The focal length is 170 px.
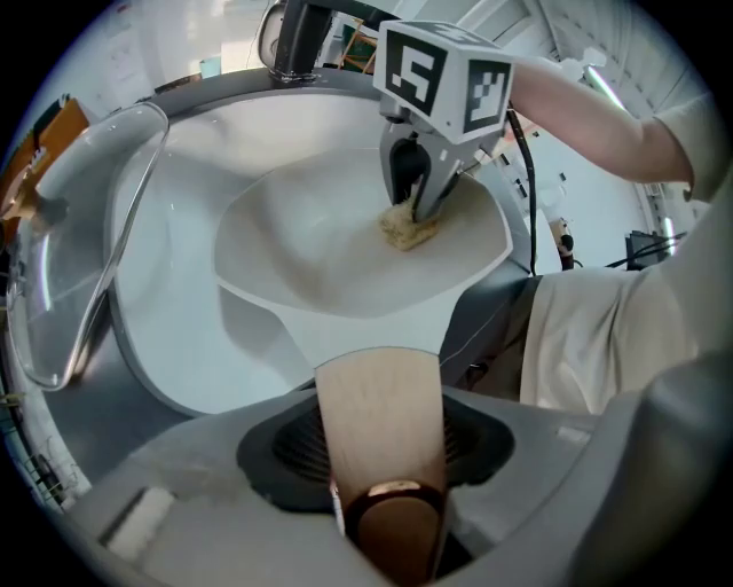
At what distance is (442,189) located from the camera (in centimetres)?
14.9

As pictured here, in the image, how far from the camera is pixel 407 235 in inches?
7.87

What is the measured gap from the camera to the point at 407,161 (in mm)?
172

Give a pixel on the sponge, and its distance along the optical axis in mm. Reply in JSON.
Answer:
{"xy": [409, 228], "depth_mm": 198}
